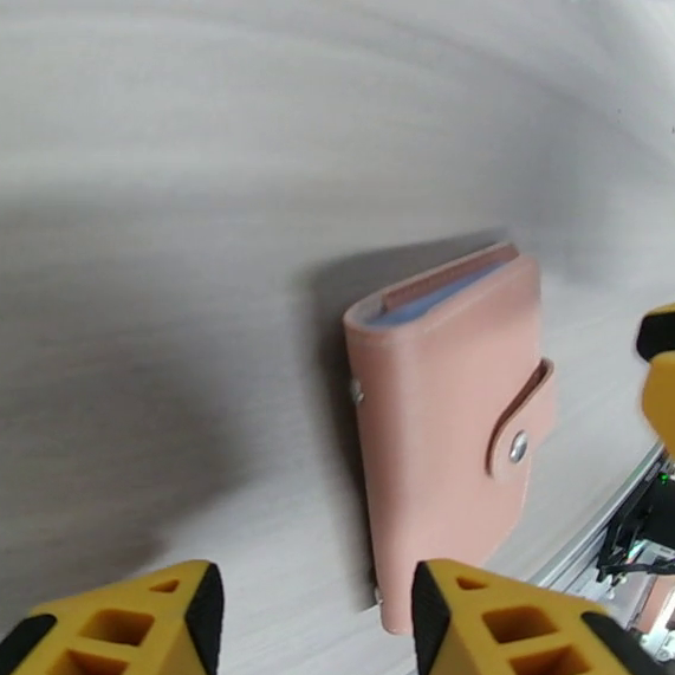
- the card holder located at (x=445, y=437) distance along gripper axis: 1.4 in
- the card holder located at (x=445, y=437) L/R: right
